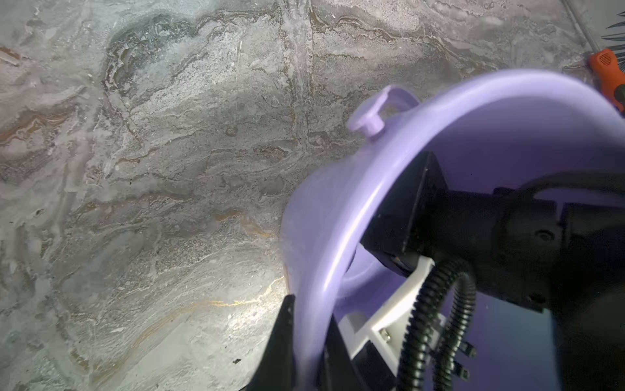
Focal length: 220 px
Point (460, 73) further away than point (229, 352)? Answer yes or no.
Yes
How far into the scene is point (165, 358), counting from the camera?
Looks like 8.6 inches.
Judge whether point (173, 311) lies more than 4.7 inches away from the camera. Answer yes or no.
Yes
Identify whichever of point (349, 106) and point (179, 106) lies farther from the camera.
Point (349, 106), it's more distant.
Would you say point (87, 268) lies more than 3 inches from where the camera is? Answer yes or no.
Yes
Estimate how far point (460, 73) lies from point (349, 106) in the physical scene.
Around 6.9 inches, point to point.
